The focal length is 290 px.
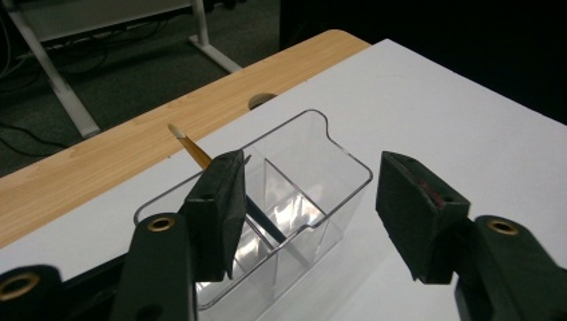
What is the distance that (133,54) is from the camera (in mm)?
1599

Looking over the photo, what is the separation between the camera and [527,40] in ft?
1.833

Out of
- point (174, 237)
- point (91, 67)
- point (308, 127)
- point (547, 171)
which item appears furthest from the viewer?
point (91, 67)

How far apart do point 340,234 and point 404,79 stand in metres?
0.271

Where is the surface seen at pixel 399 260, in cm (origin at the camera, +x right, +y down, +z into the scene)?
(9.5, 8.2, 23.8)

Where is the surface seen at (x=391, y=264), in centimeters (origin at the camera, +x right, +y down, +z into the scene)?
(8.8, 8.4, 23.6)

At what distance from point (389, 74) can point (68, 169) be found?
1.343ft

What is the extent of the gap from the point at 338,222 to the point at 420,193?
4.85 inches

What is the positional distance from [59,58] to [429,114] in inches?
73.80

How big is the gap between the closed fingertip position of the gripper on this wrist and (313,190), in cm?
12.2

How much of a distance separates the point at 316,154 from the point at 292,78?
0.795ft

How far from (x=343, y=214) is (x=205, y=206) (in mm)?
132

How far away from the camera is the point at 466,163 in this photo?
12.22 inches

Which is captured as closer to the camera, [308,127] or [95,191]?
[308,127]

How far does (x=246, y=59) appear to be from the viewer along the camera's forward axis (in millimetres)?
1637

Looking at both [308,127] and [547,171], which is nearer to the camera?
[308,127]

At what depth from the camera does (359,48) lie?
0.488m

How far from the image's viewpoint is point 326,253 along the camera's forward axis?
0.238 metres

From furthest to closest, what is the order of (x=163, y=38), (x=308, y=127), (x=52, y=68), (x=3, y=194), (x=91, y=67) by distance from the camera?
(x=163, y=38) → (x=91, y=67) → (x=52, y=68) → (x=3, y=194) → (x=308, y=127)

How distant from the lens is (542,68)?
1.817 feet

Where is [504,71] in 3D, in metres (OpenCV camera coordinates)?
(0.465, -0.188, 0.605)

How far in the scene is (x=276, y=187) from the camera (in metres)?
0.203

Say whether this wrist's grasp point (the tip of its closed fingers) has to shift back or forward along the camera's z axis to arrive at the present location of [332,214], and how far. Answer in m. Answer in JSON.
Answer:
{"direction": "forward", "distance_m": 0.050}

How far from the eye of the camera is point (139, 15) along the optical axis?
1.383 metres

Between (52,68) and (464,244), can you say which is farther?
(52,68)

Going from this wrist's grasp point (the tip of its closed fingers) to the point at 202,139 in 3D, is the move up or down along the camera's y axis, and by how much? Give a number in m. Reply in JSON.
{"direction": "up", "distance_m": 0.030}

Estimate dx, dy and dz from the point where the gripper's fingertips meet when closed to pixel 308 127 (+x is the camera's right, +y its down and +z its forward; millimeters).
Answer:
(7, -30, 87)
